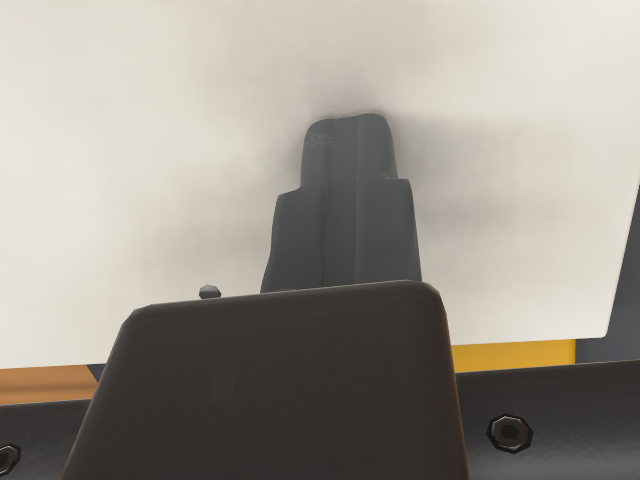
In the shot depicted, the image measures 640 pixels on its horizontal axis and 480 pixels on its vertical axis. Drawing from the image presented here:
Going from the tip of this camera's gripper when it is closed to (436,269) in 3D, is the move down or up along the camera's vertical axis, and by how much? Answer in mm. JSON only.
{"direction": "down", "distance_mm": 28}

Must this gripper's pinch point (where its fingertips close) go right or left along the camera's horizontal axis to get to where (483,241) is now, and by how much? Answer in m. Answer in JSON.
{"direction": "right", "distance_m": 0.037}

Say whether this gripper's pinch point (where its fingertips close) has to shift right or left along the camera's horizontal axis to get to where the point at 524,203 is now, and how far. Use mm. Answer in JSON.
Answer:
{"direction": "right", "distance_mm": 45}

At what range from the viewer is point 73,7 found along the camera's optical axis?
135 millimetres

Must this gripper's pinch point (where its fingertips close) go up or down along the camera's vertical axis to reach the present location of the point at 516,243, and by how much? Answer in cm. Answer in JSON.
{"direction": "down", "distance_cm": 2.0}

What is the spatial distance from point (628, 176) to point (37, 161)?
153 mm

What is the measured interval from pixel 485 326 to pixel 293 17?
4.40 inches

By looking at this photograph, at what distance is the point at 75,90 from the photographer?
5.83 inches

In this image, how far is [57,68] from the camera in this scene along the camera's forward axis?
14.5 centimetres

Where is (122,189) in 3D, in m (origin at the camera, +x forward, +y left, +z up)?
(0.166, 0.054, 0.014)

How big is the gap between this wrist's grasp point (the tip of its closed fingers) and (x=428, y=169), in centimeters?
1.9

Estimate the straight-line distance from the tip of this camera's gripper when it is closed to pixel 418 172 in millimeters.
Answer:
17

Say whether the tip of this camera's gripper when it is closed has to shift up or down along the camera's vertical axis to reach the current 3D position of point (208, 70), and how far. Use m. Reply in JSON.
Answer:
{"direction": "up", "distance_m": 0.020}

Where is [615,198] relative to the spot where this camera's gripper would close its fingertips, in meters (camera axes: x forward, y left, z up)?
(0.002, -0.068, -0.009)

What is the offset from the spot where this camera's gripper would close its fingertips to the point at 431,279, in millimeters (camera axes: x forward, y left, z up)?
(24, -24, -31)

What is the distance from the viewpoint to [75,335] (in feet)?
0.676

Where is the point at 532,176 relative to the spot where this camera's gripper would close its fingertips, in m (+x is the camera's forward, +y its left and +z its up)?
(0.000, -0.045, -0.003)

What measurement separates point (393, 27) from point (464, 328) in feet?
0.327

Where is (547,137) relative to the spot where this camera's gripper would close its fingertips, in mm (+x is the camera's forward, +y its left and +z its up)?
(-8, -47, 5)

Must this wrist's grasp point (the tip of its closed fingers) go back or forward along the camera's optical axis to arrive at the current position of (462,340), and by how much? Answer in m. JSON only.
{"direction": "forward", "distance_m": 0.040}
